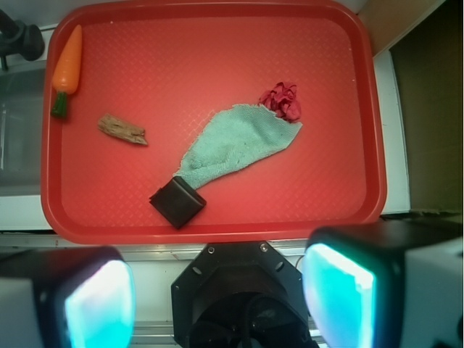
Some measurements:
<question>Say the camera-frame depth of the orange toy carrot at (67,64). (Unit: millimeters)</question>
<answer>274</answer>
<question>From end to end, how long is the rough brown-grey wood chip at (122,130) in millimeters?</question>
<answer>58</answer>
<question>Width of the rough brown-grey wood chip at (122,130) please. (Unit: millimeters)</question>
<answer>22</answer>
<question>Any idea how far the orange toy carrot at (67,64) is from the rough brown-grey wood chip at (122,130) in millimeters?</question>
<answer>111</answer>
